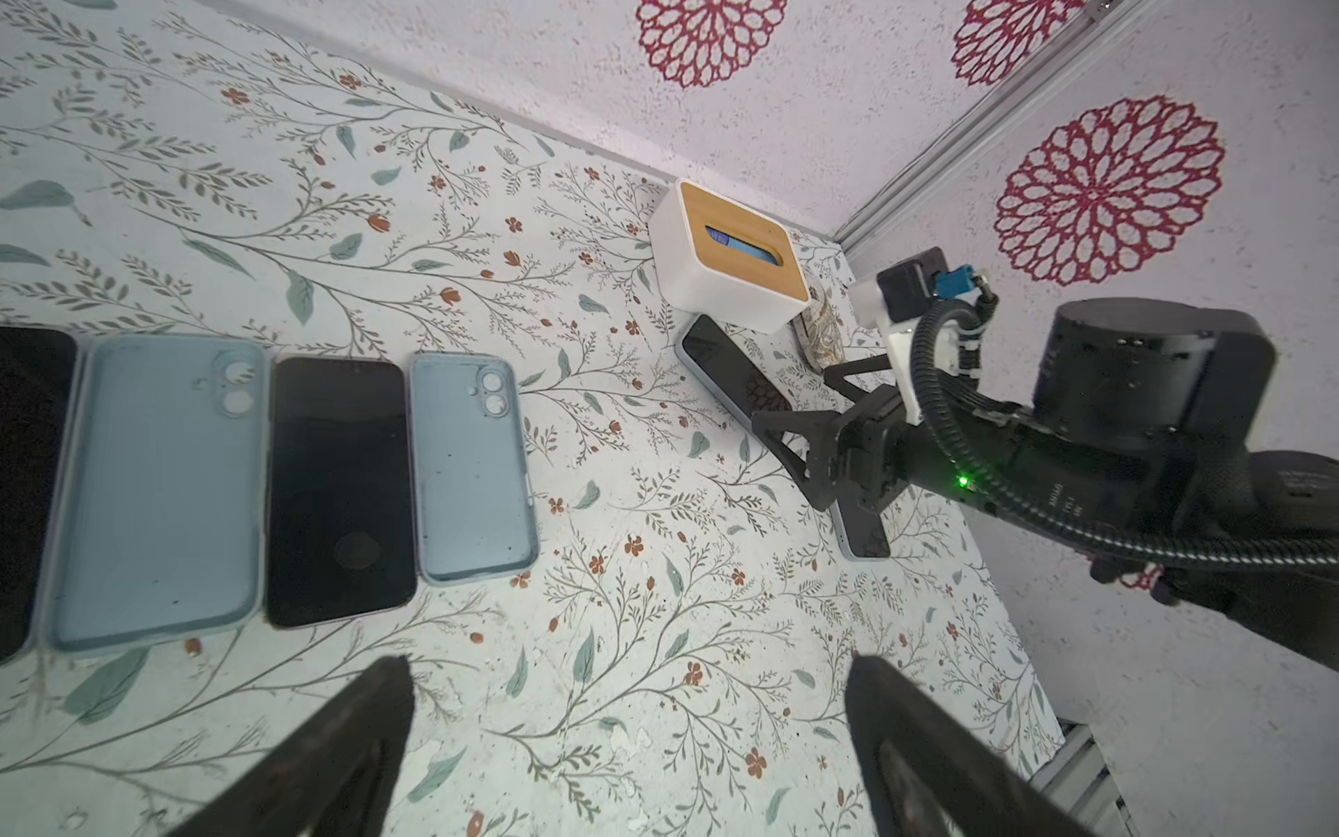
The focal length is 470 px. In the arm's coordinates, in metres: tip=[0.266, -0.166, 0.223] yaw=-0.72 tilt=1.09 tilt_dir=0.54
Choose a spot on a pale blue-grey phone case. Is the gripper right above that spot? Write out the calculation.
Pale blue-grey phone case: at (471, 486)
Going straight down, the gripper lands at: (438, 700)
Offset right in the picture ≈ -0.002 m
Offset up in the picture ≈ 0.116 m
Picture right, in the arm's axes = (cos(yaw), sin(yaw)) = (cos(-0.72), sin(-0.72)) = (0.752, -0.659)
Picture up, in the arm's axes = (-sin(yaw), cos(yaw)) = (0.659, 0.752)
Move = offset right × picture right + offset up × picture up = -0.002 × (0.752, -0.659) + 0.116 × (0.659, 0.752) = (0.075, 0.089) m
New position = tip + move = (0.266, -0.166) + (0.075, 0.089) = (0.341, -0.077) m
Length of the move = √(0.075² + 0.089²) = 0.116 m
Lined up (within 0.02 m)? 0.116 ≥ 0.02, so no
